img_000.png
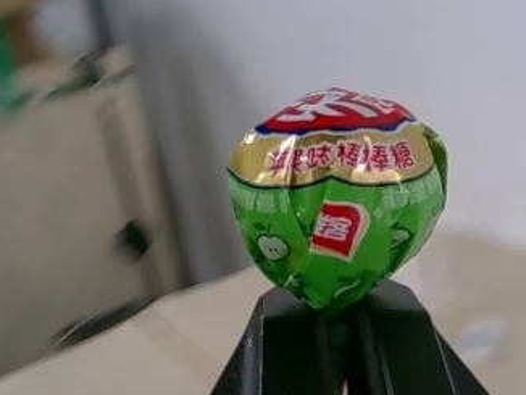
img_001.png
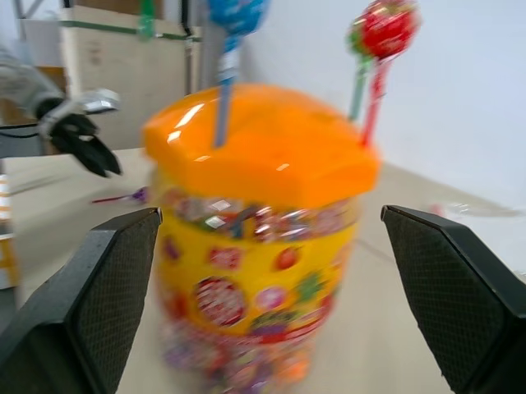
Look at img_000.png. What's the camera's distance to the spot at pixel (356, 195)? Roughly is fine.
The camera is 7 cm from the spot at pixel (356, 195).
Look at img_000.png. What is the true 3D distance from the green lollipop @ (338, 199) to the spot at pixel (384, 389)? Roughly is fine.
It's about 2 cm.
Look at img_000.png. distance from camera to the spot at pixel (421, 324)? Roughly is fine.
The camera is 7 cm from the spot at pixel (421, 324).
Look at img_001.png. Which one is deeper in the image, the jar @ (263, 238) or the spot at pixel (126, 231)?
I think the jar @ (263, 238).
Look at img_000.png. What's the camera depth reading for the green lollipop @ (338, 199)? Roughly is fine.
Around 7 cm.
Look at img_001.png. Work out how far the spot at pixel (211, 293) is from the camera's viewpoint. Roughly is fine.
Looks like 17 cm.
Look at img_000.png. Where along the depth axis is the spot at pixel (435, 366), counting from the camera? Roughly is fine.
The camera is 7 cm from the spot at pixel (435, 366).
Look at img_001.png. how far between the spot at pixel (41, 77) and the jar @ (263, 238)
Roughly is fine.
46 cm or so.
